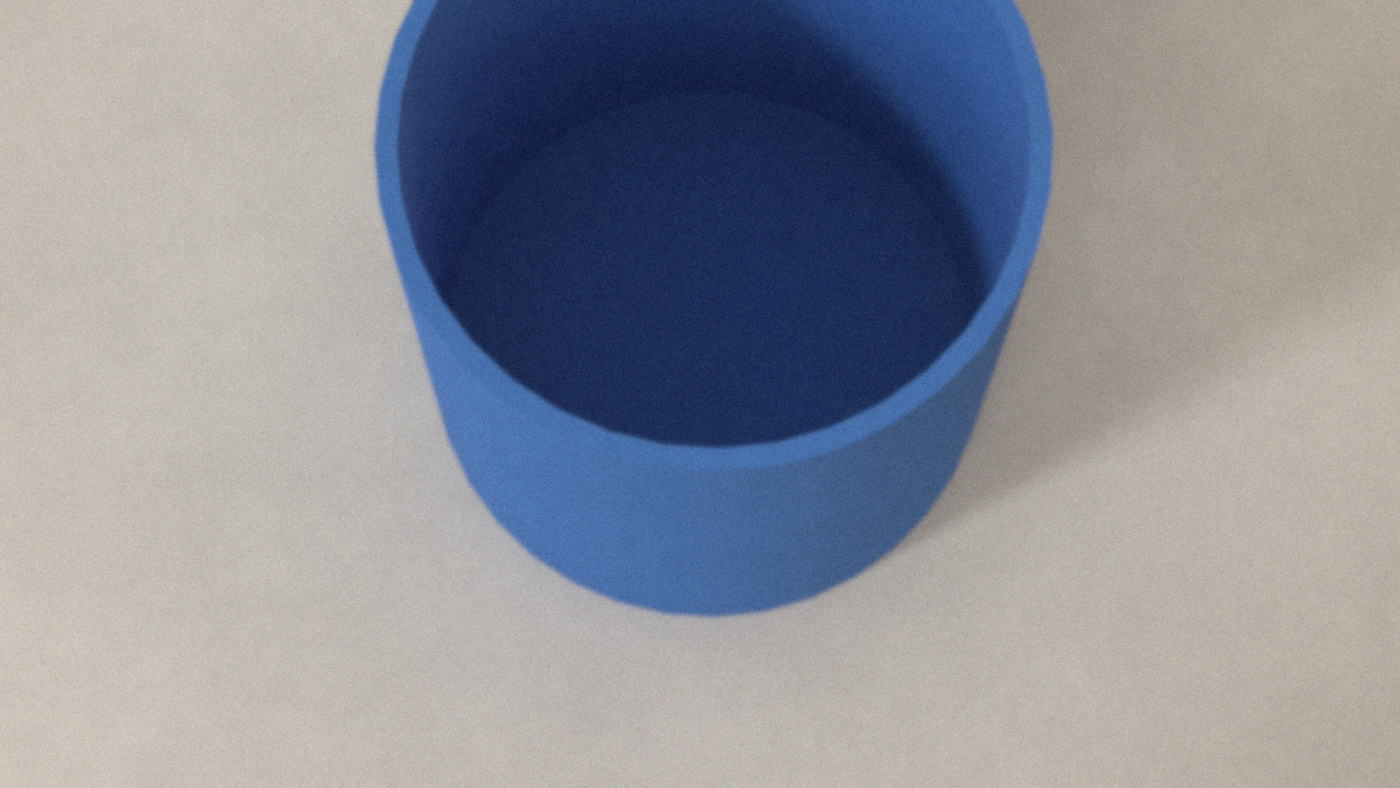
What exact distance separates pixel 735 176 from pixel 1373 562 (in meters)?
0.119

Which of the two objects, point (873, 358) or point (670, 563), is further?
point (873, 358)

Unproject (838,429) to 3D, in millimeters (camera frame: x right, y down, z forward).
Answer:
(18, 5, 419)

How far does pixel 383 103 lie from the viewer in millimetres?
430

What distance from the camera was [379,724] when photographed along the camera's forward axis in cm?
51.0

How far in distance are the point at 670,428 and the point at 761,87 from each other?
58 mm

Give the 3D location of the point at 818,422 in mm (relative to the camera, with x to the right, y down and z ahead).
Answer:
(19, 5, 519)

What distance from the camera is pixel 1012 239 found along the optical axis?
444 millimetres

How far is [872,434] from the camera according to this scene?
0.420m

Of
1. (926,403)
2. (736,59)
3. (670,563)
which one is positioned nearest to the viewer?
(926,403)

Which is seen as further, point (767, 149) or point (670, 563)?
point (767, 149)

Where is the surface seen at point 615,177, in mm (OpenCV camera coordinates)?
(-14, -35, 529)

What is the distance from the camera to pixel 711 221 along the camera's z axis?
0.527 metres

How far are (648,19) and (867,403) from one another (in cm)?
7.2

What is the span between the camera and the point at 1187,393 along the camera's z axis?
52.4 centimetres

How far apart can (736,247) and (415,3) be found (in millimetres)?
106

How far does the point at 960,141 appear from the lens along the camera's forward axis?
486 millimetres

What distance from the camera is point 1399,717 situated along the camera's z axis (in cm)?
51.1

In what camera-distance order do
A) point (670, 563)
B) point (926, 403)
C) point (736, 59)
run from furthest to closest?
1. point (736, 59)
2. point (670, 563)
3. point (926, 403)

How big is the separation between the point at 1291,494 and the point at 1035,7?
0.092 meters

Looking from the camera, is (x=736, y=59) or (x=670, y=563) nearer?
(x=670, y=563)

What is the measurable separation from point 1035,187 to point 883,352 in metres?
0.098

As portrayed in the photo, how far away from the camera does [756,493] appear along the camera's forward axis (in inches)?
17.01
